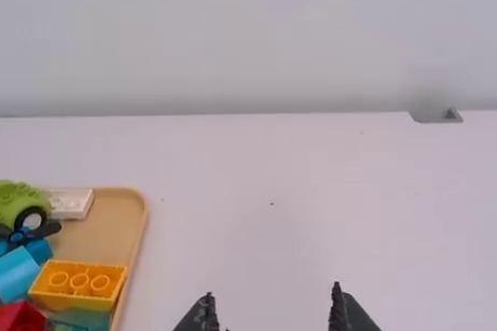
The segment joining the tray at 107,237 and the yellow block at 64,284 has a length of seven centimetres.
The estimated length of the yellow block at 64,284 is six centimetres.
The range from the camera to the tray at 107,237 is thirty-eight centimetres.
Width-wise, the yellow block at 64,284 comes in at three centimetres.
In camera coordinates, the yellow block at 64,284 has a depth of thirty-one centimetres.
